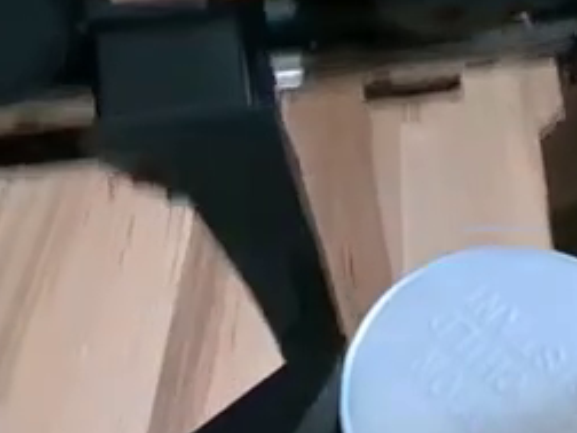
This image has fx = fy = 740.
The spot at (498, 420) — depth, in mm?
86 mm

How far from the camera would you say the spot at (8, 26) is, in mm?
116 mm

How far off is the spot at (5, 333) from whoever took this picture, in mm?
290 mm

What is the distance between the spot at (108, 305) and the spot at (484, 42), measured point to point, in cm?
20.3 cm

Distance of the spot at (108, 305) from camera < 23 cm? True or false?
false

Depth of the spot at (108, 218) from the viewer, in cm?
32.9 cm

